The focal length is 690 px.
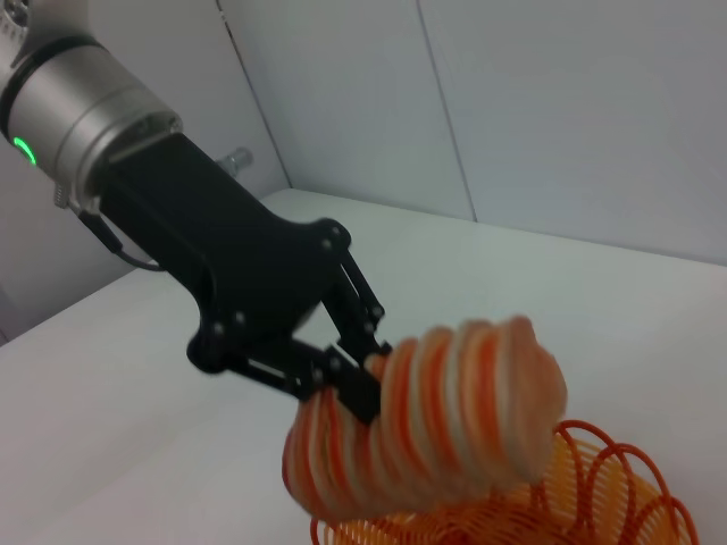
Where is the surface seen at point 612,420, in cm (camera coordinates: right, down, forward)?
(13.7, 8.3, 39.4)

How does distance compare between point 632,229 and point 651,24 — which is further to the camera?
point 632,229

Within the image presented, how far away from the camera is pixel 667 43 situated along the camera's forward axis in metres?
0.427

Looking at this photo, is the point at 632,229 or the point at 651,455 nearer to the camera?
the point at 651,455

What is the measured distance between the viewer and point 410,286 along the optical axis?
2.011ft

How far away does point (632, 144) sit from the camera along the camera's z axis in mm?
485

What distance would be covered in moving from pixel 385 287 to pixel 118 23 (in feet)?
1.693

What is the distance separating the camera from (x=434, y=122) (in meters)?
0.654

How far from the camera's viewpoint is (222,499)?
45.1cm

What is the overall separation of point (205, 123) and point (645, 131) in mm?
638

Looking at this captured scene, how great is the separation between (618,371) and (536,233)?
21.2cm

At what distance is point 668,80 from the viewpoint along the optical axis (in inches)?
17.26

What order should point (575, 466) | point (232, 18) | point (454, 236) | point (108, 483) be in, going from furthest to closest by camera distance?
point (232, 18)
point (454, 236)
point (108, 483)
point (575, 466)

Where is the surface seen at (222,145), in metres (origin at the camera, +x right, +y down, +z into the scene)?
(-0.208, -0.180, 0.964)

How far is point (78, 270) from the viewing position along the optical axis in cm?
90.1

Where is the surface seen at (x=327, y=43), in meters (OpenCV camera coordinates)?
(-0.046, -0.247, 0.740)

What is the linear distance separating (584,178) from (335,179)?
1.343 feet

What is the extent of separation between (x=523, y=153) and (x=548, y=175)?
2.9 cm

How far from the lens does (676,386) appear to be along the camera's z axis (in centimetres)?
40.0

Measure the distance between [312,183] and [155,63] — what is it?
0.829 feet

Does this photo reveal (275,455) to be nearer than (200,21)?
Yes

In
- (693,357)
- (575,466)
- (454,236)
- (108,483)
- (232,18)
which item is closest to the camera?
(575,466)

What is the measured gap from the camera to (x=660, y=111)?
1.491ft
